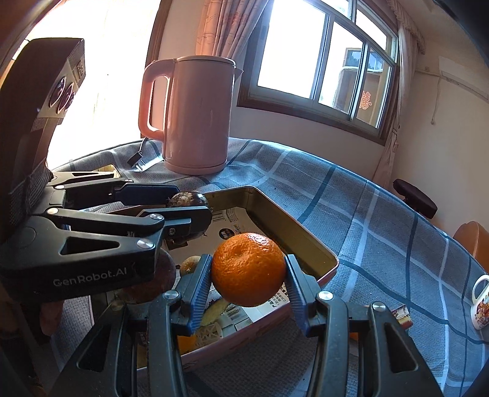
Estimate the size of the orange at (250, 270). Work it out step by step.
Real size ≈ 4.4 cm
Endpoints: (212, 258), (283, 281)
Apparent size = √((283 − 212)² + (281 − 258)²) = 75 px
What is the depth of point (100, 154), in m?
0.304
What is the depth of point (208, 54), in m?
0.679
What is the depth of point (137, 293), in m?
0.116
